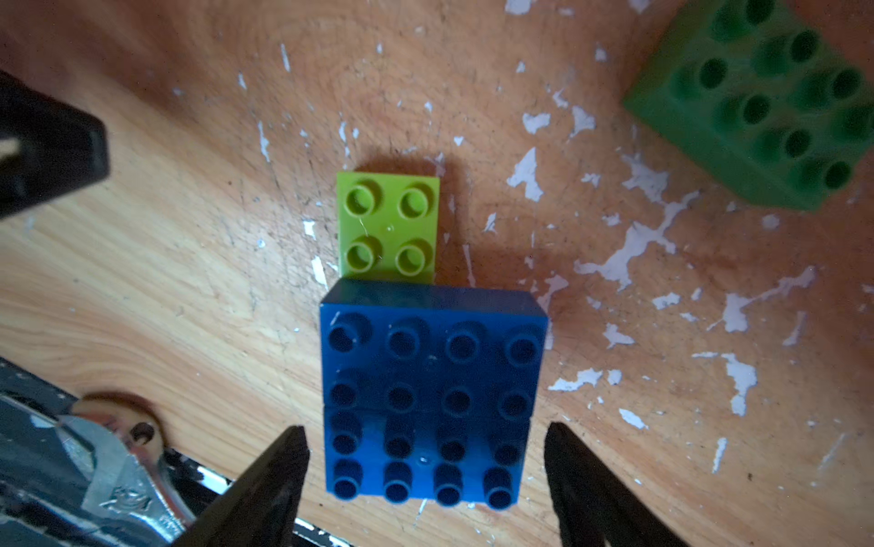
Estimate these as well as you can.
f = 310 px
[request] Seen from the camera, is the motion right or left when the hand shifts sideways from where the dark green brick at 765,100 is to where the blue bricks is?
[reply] Left
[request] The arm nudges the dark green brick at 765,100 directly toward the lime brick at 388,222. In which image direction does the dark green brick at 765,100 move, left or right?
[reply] Left
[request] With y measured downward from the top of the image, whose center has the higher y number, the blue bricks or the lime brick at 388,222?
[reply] The blue bricks
